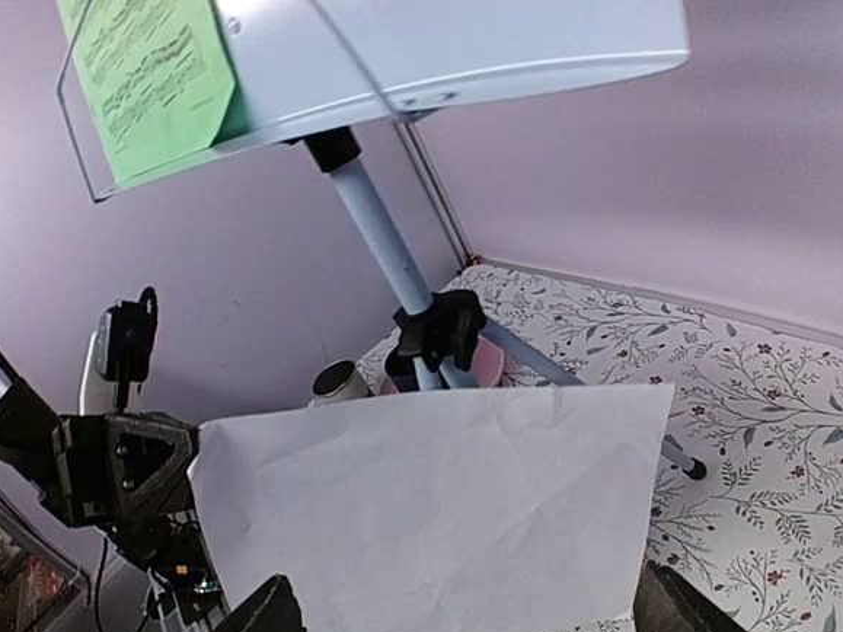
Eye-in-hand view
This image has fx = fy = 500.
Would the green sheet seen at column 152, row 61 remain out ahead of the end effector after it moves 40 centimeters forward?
nope

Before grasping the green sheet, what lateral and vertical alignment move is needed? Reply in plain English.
Go 16.6 centimeters left and 14.0 centimeters up.

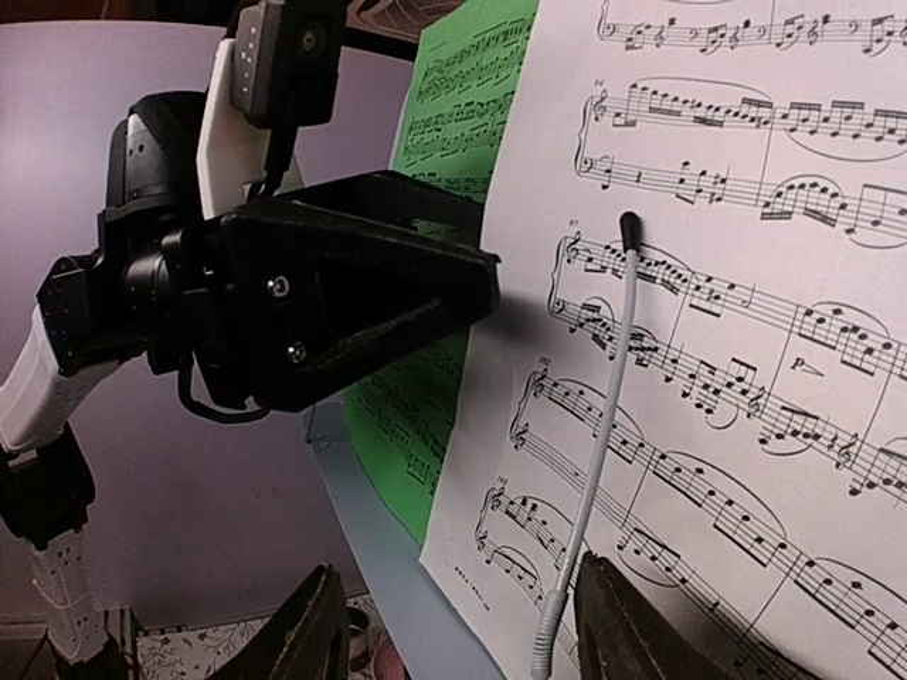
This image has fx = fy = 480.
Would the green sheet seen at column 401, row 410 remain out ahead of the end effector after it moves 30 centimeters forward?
nope

